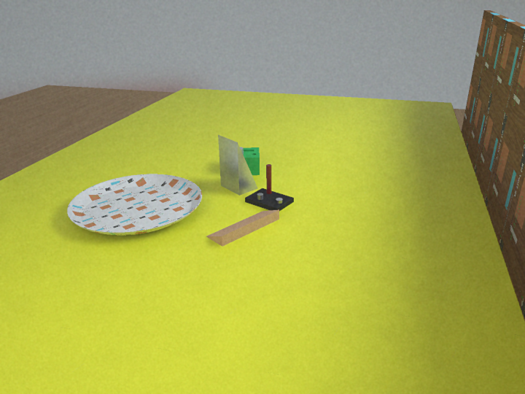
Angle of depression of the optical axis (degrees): 26
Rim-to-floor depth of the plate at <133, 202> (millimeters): 19
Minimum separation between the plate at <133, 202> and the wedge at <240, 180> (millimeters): 69
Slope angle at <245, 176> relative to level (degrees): 90
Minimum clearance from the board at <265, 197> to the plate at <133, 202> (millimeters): 94
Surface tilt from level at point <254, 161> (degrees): 89
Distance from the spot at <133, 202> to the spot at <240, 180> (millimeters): 241
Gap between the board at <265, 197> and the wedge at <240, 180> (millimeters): 22
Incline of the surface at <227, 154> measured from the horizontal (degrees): 90
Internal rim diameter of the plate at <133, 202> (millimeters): 272
